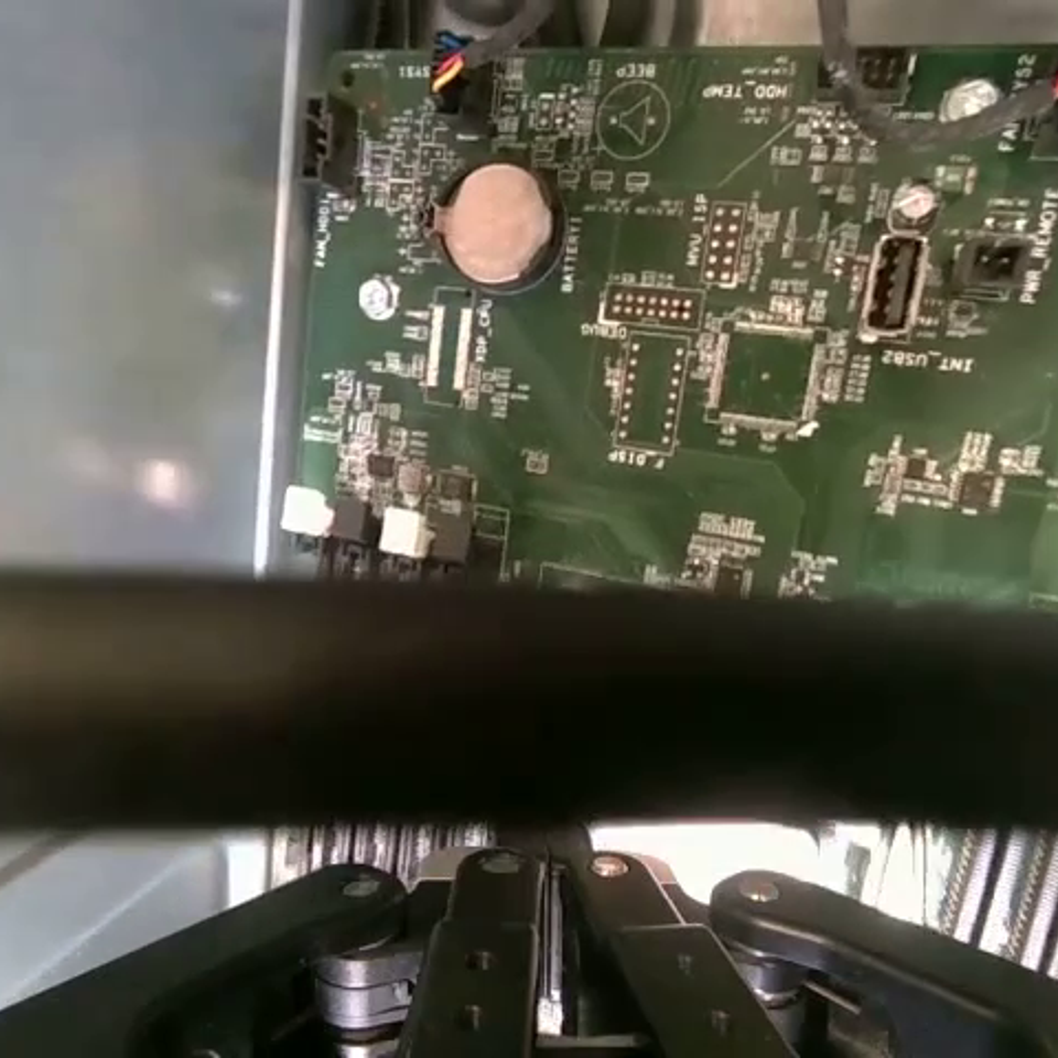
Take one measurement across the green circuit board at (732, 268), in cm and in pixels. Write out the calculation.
Physical size ≈ 8.9 cm
Edges: (732, 49), (732, 594)
Size in the image = 594 - 49 = 545 px
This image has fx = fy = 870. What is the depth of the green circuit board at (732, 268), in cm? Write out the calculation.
Distance from the camera = focal length · physical size / size in the image = 870 · 8.9 / 545 = 14.2 cm
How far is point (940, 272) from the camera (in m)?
0.132
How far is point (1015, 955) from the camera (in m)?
0.145
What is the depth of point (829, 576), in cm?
14.5
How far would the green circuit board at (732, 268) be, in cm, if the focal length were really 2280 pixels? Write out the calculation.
Distance from the camera = focal length · physical size / size in the image = 2280 · 8.9 / 545 = 37.2 cm
